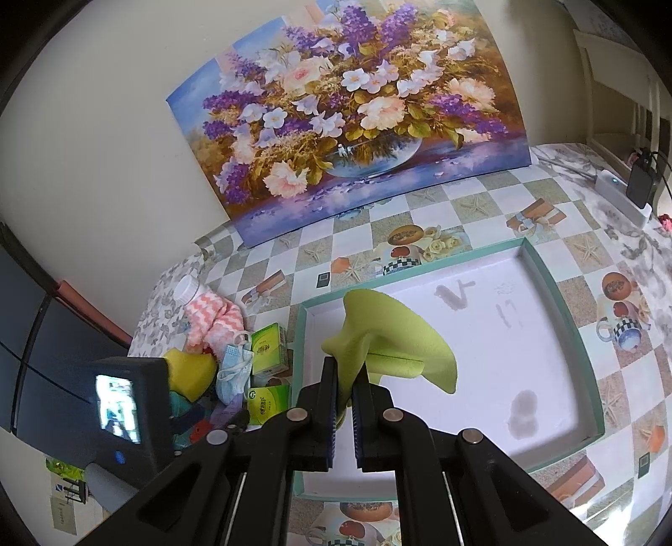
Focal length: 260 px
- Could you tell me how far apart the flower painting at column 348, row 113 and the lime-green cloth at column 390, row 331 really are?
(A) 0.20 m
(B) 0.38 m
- B
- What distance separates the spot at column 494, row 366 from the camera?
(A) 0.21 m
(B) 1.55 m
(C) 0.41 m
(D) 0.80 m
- A
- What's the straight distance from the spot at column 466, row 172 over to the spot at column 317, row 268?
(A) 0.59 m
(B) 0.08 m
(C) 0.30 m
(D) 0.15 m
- C
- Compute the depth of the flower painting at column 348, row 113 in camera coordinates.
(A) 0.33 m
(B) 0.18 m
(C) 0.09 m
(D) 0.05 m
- A
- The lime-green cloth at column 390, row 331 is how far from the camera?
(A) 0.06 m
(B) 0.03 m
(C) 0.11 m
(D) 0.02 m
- C
